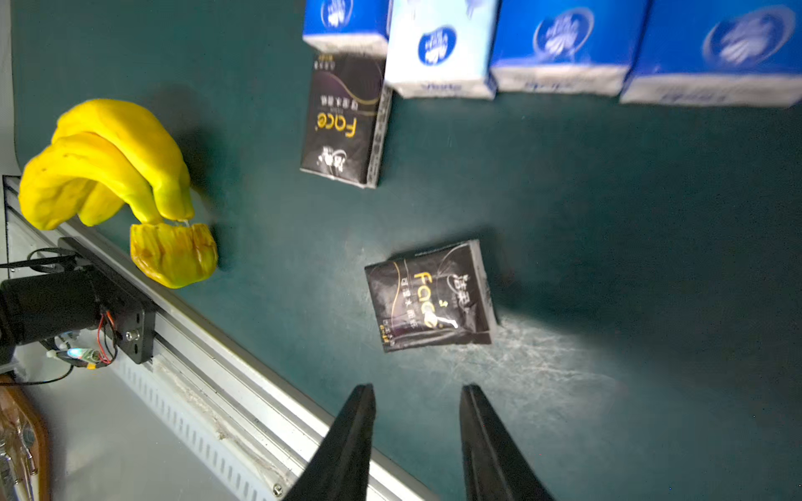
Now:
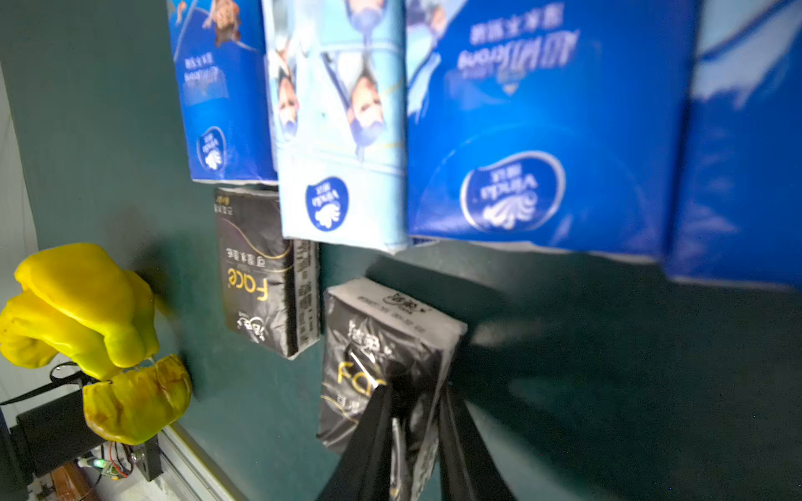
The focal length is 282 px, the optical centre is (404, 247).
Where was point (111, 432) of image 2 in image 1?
[154, 270]
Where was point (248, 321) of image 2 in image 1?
[331, 155]
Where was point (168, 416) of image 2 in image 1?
[198, 274]
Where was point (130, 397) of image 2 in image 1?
[171, 245]
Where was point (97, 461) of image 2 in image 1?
[72, 350]
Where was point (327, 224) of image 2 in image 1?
[434, 61]
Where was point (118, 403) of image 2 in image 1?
[161, 247]
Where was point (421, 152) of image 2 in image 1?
[511, 11]
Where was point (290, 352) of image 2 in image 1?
[363, 179]
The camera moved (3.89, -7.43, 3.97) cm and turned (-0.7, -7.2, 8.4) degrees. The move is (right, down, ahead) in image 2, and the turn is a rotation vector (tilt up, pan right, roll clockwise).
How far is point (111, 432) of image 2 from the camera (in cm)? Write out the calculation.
Match in image 1: (154, 270)
Lens distortion: small, but non-square pixels can throw off triangulation
Depth by eye ≈ 17.8 cm
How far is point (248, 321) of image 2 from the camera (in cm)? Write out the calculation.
Match in image 1: (331, 155)
Lens distortion: small
With the camera's turn undone = (331, 155) rotated by (0.7, 7.2, -8.4) degrees = (355, 163)
Disparity in y = 163 − 321 = -158 px
Pixels from centre = 163 − 247 = -84 px
Depth = (focal length × move down − pixels from centre × move ahead) ÷ disparity = (282 × (-7.43) − (-84) × 3.97) ÷ (-158) = (-2095.26 − (-333.48)) ÷ (-158) = -1761.78 ÷ (-158) = 11.2 cm
